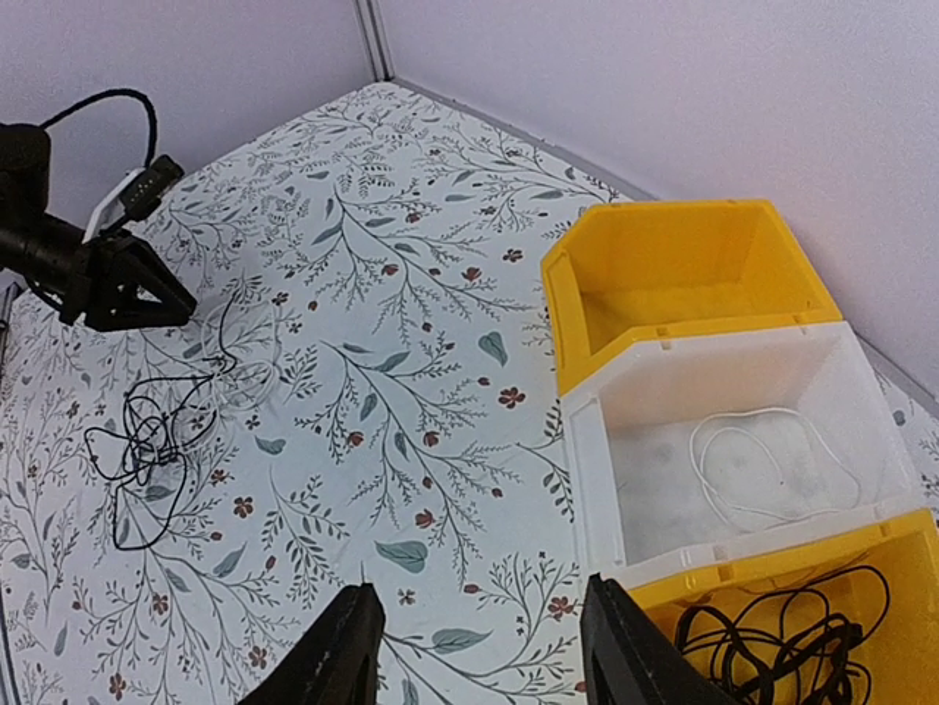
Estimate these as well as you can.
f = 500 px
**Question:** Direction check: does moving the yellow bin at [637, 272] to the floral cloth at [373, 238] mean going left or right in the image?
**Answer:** Left.

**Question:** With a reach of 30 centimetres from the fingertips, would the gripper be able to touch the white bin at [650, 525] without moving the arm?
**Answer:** Yes.

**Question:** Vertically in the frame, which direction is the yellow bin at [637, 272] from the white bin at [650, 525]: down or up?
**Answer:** Up.

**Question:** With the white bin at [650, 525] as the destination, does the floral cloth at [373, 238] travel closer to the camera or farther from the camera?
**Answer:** Closer.

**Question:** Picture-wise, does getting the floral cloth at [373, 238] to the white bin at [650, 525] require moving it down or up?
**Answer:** Down.

